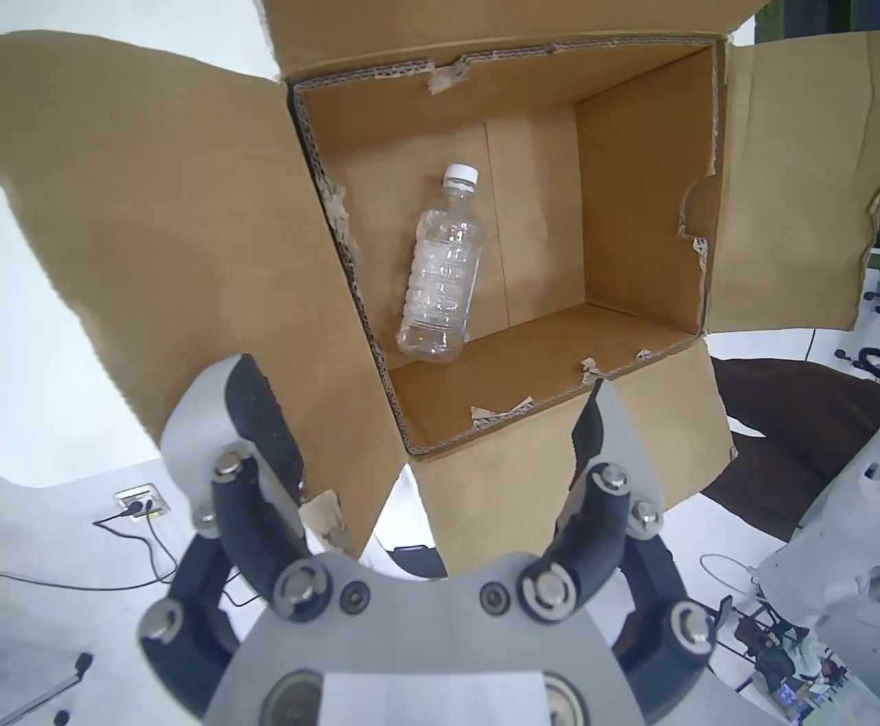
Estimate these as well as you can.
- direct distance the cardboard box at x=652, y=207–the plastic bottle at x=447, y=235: 20 cm
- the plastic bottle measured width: 6 cm
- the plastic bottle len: 18 cm
